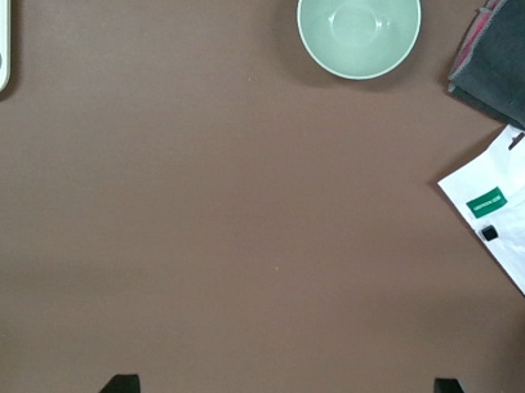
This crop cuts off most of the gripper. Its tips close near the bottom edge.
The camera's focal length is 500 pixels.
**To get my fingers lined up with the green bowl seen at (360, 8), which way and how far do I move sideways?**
For the green bowl seen at (360, 8): 5.2 centimeters to the right.

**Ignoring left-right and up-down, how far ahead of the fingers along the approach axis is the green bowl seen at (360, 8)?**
About 38.4 centimeters along the axis.

